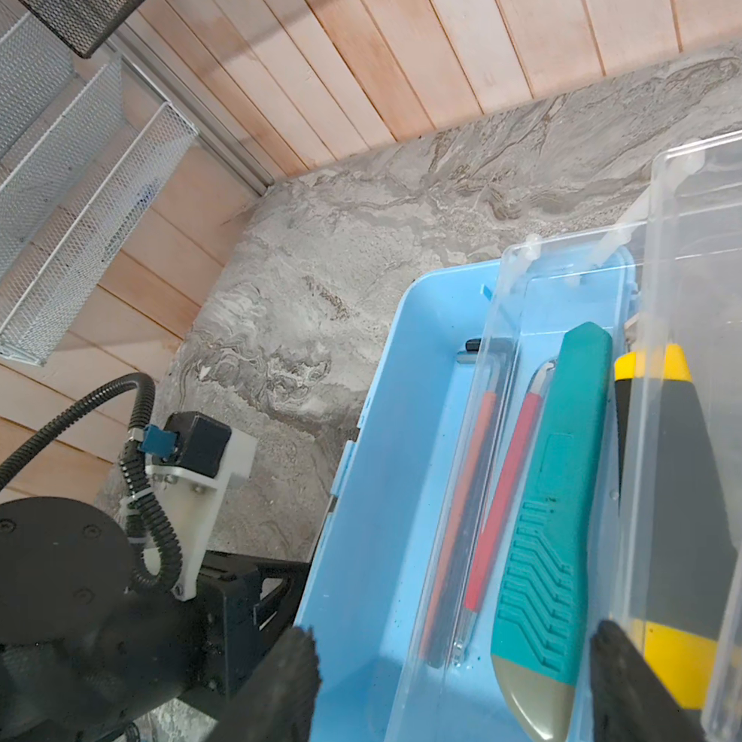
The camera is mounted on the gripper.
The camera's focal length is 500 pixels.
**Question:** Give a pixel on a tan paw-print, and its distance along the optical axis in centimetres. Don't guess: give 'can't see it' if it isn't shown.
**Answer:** can't see it

**Question:** Does a 1.3 centimeters opening suffice to grasp the teal knife across its width? Answer yes or no. Don't guess: give 'can't see it' if it isn't shown.
**Answer:** no

